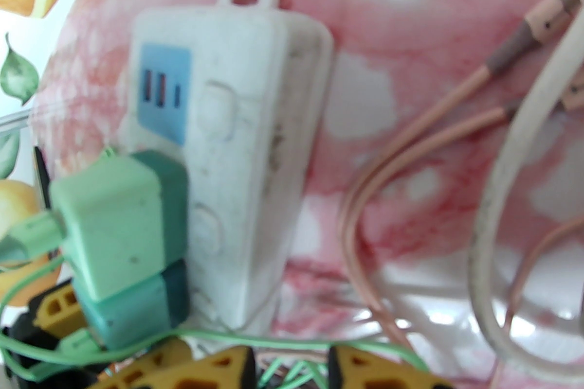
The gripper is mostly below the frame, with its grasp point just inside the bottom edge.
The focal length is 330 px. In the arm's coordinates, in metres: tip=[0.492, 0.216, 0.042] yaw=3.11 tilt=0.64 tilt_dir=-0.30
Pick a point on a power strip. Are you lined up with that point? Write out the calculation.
Power strip: at (228, 81)
Spot straight below the gripper: (356, 303)
Error right in the image ~ -0.027 m
Error up in the image ~ 0.080 m
Image right, in the arm's axes = (cos(yaw), sin(yaw)) = (cos(3.11), sin(3.11)) = (-1.000, 0.032)
Image up, in the arm's axes = (-sin(yaw), cos(yaw)) = (-0.032, -1.000)
Move = error right * image right + error up * image up = -0.027 * (-1.000, 0.032) + 0.080 * (-0.032, -1.000) = (0.024, -0.081) m
Target = tip + move = (0.492, 0.216) + (0.024, -0.081) = (0.516, 0.135) m
Distance to move = sqrt(0.024**2 + (-0.081)**2) = 0.084 m
Lined up (within 0.02 m)? 0.084 >= 0.02, so no
